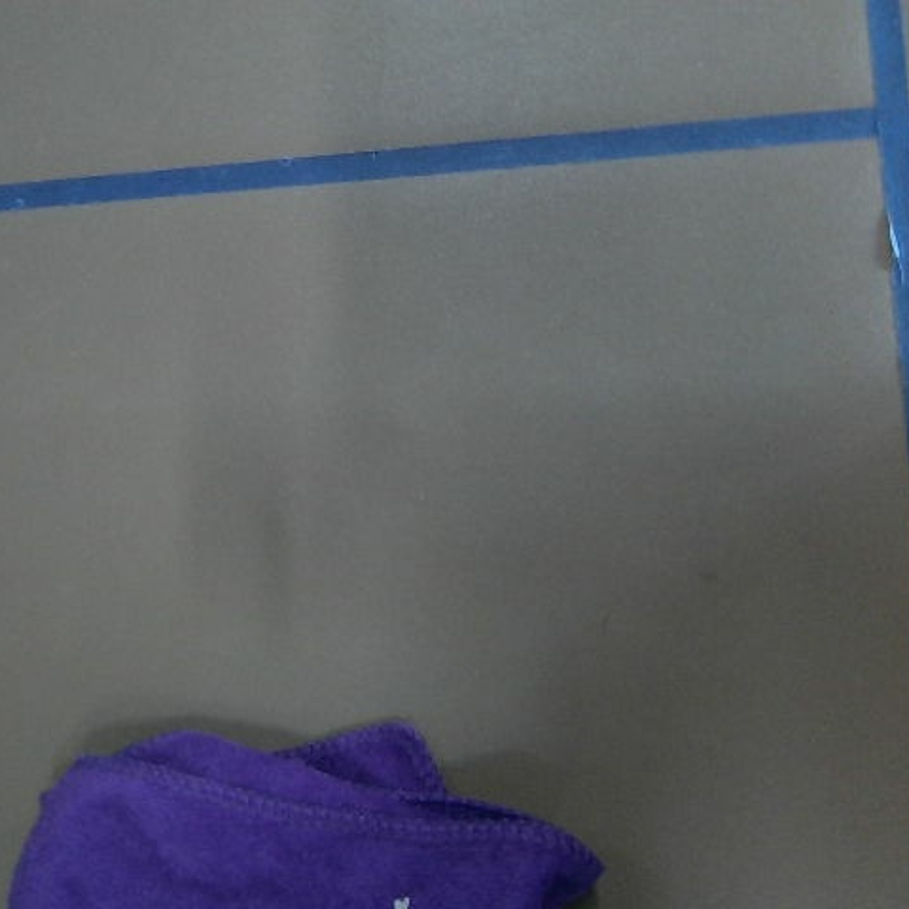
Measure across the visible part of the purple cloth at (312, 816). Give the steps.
Physical size ≈ 14.1 cm
Edge pixels: (42, 816), (523, 816)
Size in pixels = 523 - 42 = 481 px
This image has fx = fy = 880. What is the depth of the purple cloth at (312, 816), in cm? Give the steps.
Depth = focal length * physical size / size in pixels = 880 * 14.1 / 481 = 25.8 cm
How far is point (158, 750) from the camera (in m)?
0.269
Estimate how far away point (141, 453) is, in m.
0.293
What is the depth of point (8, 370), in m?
0.304
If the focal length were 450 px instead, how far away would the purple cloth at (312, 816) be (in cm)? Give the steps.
Depth = focal length * physical size / size in pixels = 450 * 14.1 / 481 = 13.2 cm
